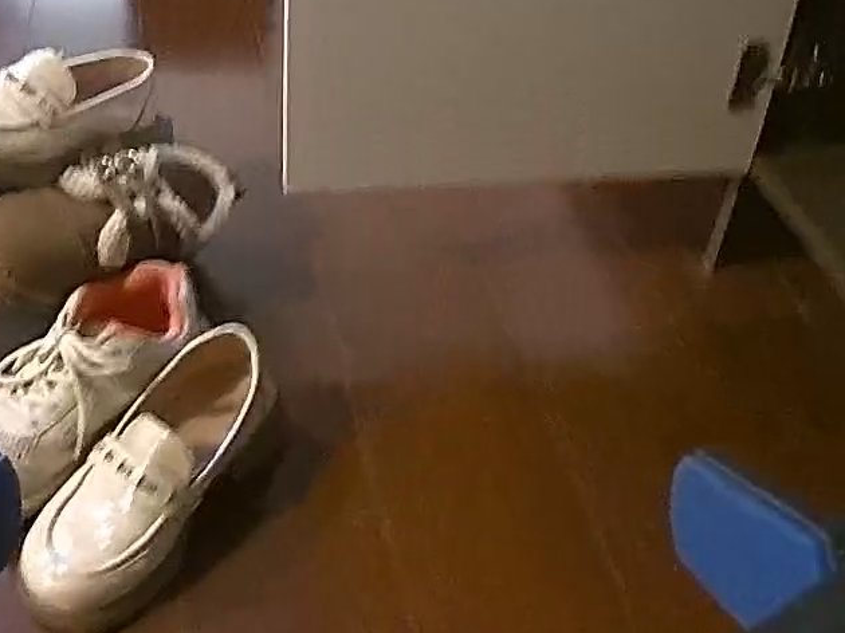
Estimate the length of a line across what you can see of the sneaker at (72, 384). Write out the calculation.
Actual size ≈ 7.8 cm
Edge pixels: (30, 346), (113, 422)
Size in pixels = sqrt((113 - 30)^2 + (422 - 346)^2) = 113 px
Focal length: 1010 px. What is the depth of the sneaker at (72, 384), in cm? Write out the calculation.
Depth = focal length * actual size / size in pixels = 1010 * 7.8 / 113 = 69.7 cm
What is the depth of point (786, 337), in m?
0.83
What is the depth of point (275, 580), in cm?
62.9
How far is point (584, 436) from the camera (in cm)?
73.9
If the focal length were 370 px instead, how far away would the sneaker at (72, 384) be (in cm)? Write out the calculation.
Depth = focal length * actual size / size in pixels = 370 * 7.8 / 113 = 25.5 cm
